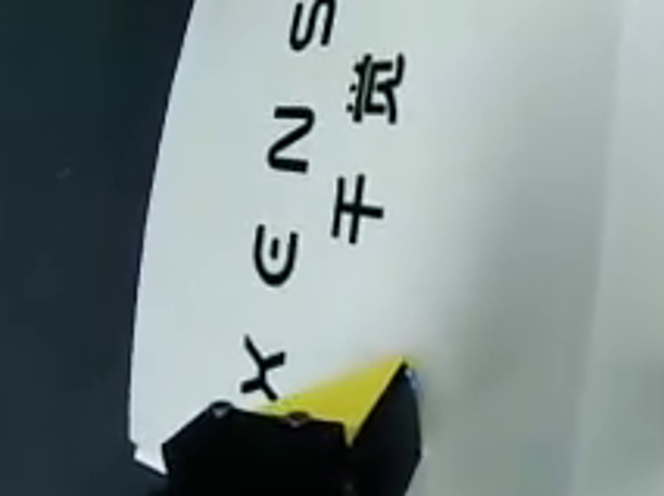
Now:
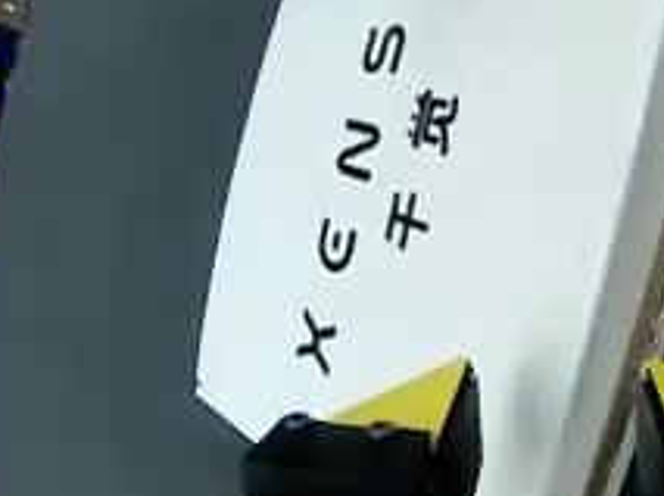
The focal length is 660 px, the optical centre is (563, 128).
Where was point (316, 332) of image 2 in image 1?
[262, 362]
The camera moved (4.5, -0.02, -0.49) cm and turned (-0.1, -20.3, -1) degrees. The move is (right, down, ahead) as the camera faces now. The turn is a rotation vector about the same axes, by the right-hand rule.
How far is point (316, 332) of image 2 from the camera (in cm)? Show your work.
Same point in image 1: (262, 362)
Lens distortion: too large to triangulate
Depth by eye ≈ 15.7 cm
